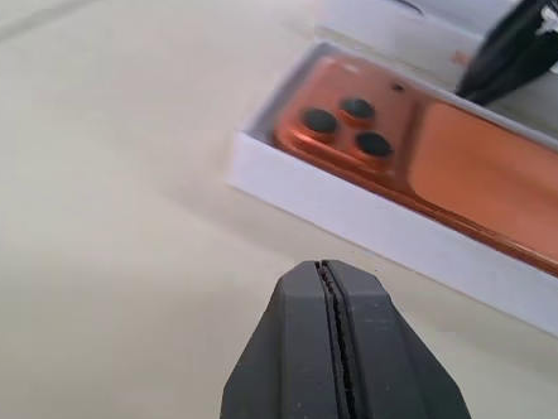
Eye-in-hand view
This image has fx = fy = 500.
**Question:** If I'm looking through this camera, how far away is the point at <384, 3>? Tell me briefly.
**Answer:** I'd say 28.0 centimeters.

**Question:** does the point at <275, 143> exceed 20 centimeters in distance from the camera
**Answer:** no

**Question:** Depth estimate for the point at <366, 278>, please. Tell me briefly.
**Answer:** Looks like 8.7 centimeters.

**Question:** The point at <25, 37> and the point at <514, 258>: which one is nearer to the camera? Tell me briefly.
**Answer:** The point at <514, 258> is closer.

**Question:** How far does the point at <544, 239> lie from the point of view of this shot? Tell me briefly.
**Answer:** 16.0 centimeters or so.

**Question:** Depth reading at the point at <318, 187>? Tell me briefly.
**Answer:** Somewhere near 15.5 centimeters.

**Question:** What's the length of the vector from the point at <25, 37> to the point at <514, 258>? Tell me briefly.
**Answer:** It comes to 19.9 centimeters.

